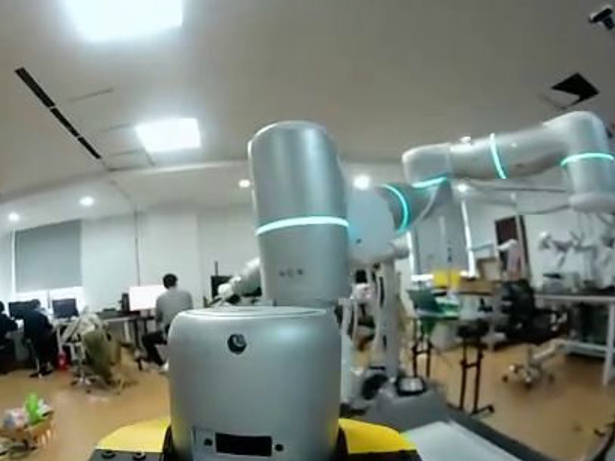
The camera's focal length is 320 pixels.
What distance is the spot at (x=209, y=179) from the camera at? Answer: Around 4.12 meters
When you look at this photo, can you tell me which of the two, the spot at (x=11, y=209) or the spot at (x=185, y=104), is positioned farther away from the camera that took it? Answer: The spot at (x=11, y=209)
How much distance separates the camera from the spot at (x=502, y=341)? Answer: Around 3.42 meters
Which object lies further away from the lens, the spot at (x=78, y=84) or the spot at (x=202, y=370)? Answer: The spot at (x=78, y=84)
